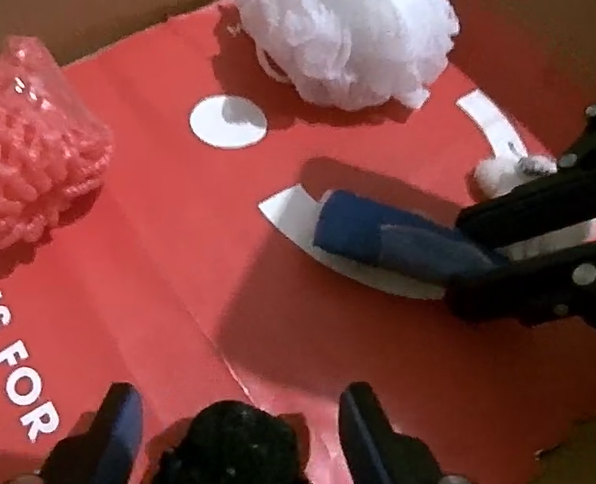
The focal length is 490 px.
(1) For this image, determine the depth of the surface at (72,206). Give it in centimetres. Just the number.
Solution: 16.5
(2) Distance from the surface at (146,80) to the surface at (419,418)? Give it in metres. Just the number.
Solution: 0.173
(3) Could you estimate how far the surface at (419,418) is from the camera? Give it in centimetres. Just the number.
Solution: 14.3
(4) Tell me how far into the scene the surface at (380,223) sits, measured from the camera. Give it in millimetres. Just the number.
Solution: 151
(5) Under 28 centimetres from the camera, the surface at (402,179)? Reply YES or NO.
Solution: YES
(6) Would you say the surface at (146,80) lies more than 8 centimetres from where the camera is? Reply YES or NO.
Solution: YES
